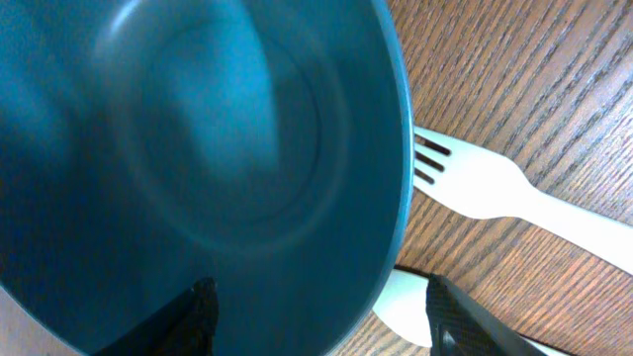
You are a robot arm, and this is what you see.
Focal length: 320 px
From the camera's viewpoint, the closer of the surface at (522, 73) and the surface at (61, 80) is the surface at (522, 73).
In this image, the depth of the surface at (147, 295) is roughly 146mm.
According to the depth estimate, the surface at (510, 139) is 119mm from the camera.
